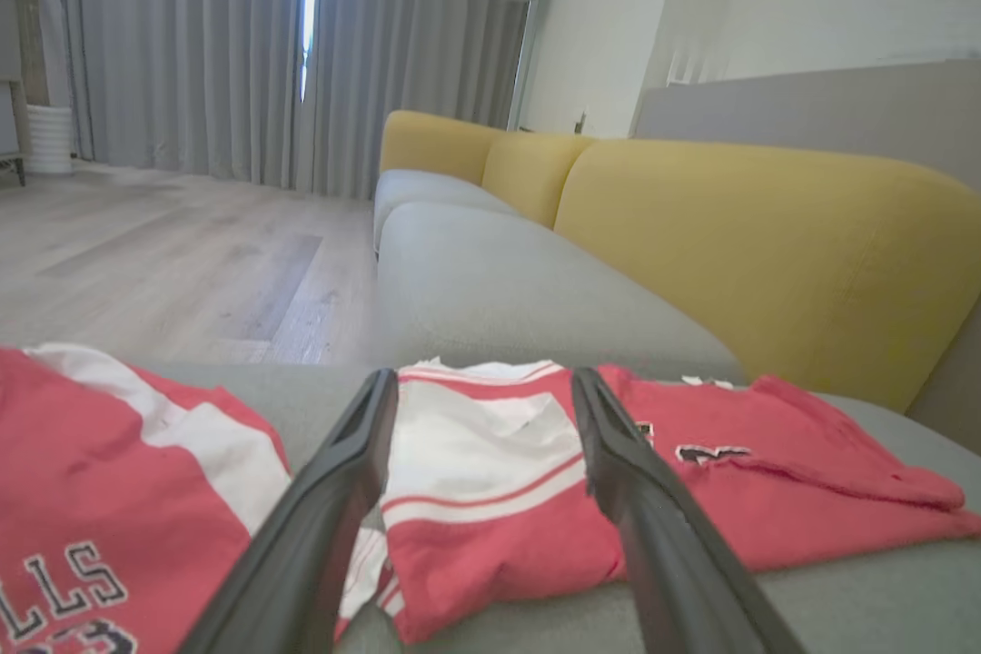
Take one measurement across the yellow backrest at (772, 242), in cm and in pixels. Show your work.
Actual size ≈ 39.9 cm
Opposite edges: (744, 366), (794, 150)
Apparent size = √((794 - 744)² + (366 - 150)²) = 222 px
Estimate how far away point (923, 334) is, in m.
0.667
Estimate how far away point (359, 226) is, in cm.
252.4
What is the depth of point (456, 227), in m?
1.102
